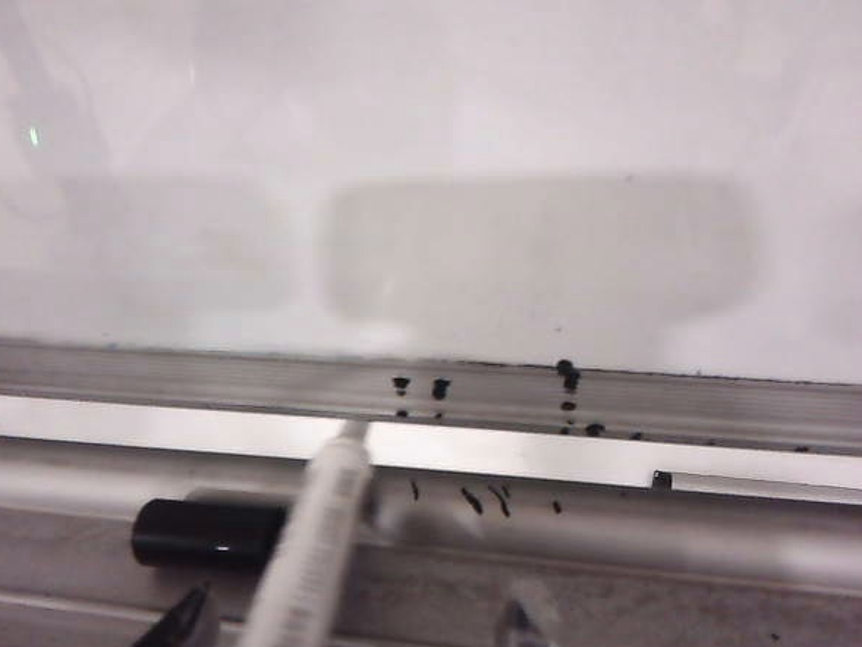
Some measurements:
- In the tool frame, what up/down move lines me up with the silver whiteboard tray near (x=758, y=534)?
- down 28 mm
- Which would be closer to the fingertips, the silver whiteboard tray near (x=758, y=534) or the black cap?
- the black cap
